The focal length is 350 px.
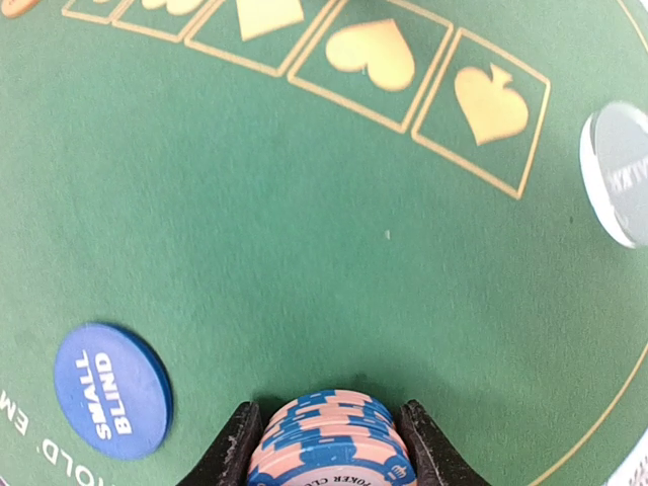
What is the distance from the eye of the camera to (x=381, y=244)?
97mm

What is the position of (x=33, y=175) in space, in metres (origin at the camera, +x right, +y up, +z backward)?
(-0.110, 0.025, -0.096)

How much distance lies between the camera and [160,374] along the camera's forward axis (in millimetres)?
91

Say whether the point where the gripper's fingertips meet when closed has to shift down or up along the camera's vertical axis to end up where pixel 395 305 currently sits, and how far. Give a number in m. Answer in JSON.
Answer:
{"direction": "up", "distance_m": 0.034}

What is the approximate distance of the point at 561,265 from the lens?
0.319 ft

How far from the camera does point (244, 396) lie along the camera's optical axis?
9.2cm

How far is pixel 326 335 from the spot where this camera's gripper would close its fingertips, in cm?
2.6

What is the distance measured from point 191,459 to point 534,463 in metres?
0.12

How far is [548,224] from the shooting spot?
98 mm

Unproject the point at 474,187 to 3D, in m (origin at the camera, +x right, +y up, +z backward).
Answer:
(0.046, 0.016, -0.099)

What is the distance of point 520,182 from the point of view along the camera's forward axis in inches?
3.91

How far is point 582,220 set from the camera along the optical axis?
99 millimetres

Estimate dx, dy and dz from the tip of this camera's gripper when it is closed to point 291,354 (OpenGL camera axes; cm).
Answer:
(-1.1, 2.0, 0.0)

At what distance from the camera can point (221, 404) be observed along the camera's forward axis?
0.09 meters

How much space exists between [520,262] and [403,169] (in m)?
0.05

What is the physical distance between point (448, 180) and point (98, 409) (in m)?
0.13

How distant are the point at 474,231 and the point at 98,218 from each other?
4.68 inches

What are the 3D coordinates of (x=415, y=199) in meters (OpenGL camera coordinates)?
(0.026, 0.012, -0.098)

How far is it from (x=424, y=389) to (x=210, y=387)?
0.06 meters

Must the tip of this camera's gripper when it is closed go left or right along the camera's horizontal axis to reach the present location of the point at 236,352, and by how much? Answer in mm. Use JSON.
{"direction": "left", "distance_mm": 27}

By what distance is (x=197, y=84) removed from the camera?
3.94 inches

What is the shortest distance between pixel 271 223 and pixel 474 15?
4.32 inches
